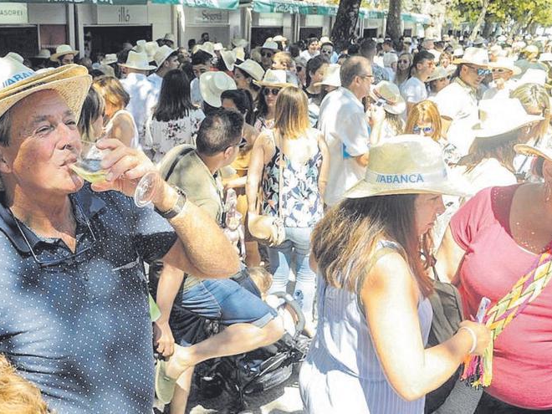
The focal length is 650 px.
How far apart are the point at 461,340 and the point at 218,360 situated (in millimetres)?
1954

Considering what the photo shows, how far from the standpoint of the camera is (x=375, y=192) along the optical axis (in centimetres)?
212

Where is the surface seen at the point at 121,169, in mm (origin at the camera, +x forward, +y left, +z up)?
(1645, 393, 96)

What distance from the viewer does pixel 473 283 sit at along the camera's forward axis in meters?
2.55

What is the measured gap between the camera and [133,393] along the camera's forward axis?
186 centimetres

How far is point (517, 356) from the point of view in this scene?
2.49 meters

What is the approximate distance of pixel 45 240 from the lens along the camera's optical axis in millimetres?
1768

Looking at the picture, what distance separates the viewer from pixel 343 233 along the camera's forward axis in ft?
7.11

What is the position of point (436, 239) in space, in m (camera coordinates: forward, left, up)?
(3.88, -0.96, -0.19)

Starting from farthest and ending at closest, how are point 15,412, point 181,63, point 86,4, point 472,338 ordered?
point 86,4 > point 181,63 > point 472,338 > point 15,412

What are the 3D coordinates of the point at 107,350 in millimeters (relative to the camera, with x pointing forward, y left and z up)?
(1771, 462, -392)

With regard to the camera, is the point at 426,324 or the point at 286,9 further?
the point at 286,9

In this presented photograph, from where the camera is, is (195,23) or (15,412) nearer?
(15,412)

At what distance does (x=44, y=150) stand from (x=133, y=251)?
399 mm

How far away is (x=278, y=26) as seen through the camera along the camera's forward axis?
27314mm

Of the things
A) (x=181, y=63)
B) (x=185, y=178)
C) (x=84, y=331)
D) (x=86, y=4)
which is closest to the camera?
(x=84, y=331)

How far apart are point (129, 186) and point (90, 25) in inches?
651

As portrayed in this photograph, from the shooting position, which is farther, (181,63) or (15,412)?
(181,63)

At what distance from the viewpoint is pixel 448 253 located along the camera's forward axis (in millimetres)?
2729

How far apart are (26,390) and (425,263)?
71.0 inches

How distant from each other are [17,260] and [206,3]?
554 inches

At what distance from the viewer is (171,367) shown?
3.27m

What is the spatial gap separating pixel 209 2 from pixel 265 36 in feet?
40.2
